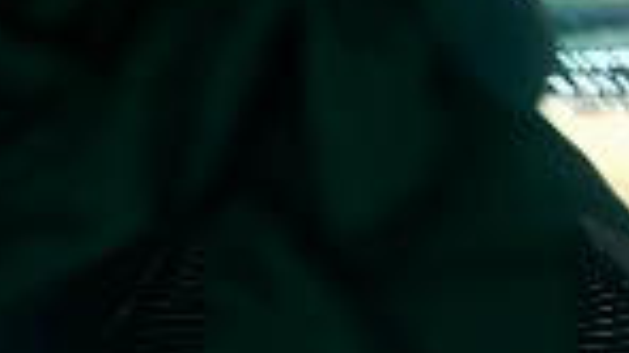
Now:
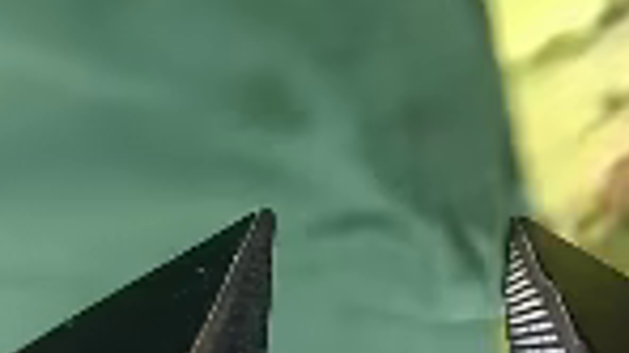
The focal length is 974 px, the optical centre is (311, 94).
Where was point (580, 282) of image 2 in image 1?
on the gripper
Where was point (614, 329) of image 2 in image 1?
on the gripper
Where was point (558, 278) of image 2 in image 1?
on the gripper
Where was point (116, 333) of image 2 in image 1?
on the gripper
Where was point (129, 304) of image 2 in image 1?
on the gripper
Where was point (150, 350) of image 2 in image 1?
on the gripper
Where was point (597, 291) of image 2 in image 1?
on the gripper
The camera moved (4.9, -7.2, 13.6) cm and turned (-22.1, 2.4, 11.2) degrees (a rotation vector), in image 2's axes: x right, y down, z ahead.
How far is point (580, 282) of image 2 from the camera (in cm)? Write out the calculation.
Match in image 1: it moves with the camera, so can't triangulate
Estimated depth ≈ 13.3 cm
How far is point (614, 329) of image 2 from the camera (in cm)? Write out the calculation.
Match in image 1: it moves with the camera, so can't triangulate
Estimated depth ≈ 11.8 cm
